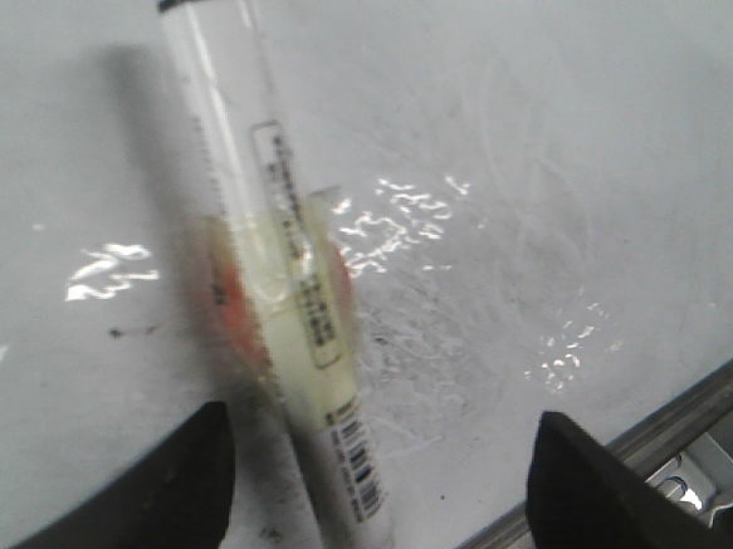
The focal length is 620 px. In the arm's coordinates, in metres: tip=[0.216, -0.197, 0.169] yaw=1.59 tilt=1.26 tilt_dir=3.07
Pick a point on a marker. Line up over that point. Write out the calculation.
Marker: pixel (286, 319)
Where the gripper would land: (367, 476)
Error right in the image ≈ -0.024 m
Error up in the image ≈ 0.007 m
Image right, in the arm's axes = (cos(yaw), sin(yaw)) = (cos(1.59), sin(1.59)) = (-0.019, 1.000)
Image up, in the arm's axes = (-sin(yaw), cos(yaw)) = (-1.000, -0.019)
Move = error right · image right + error up · image up = -0.024 · (-0.019, 1.000) + 0.007 · (-1.000, -0.019) = (-0.007, -0.024) m
Goal = tip + move = (0.216, -0.197) + (-0.007, -0.024) = (0.209, -0.221) m
Length of the move = √((-0.007)² + (-0.024)²) = 0.025 m
Lined up to begin with (within 0.02 m)? 0.025 ≥ 0.02, so no
